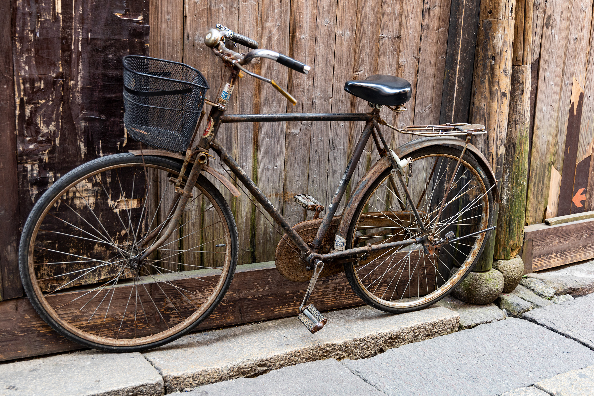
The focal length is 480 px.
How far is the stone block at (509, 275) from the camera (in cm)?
356.8
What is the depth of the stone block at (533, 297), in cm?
365.2
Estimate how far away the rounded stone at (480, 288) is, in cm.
343.8
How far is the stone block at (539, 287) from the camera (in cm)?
376.2
